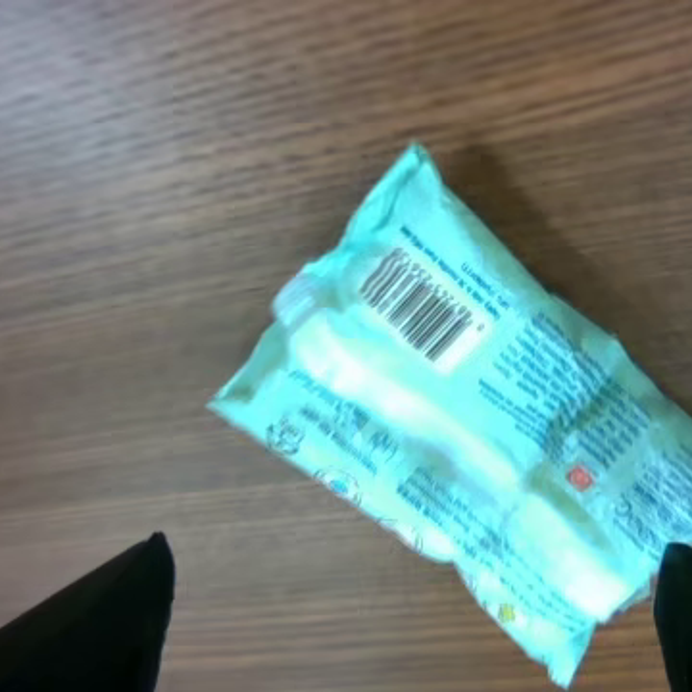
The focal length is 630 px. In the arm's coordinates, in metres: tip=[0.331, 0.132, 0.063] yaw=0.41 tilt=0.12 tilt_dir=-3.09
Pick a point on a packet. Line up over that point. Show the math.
Packet: pixel (433, 385)
Where the gripper would land: (438, 415)
Offset right in the picture ~ -0.001 m
Offset up in the picture ~ 0.007 m
Picture right, in the arm's axes = (cos(yaw), sin(yaw)) = (cos(0.41), sin(0.41)) = (0.917, 0.399)
Picture up, in the arm's axes = (-sin(yaw), cos(yaw)) = (-0.399, 0.917)
Move = offset right * picture right + offset up * picture up = -0.001 * (0.917, 0.399) + 0.007 * (-0.399, 0.917) = (-0.004, 0.006) m
Target = tip + move = (0.331, 0.132) + (-0.004, 0.006) = (0.327, 0.138) m
Distance to move = sqrt((-0.004)**2 + 0.006**2) = 0.007 m
Lined up already (within 0.02 m)? 0.007 < 0.02, so yes
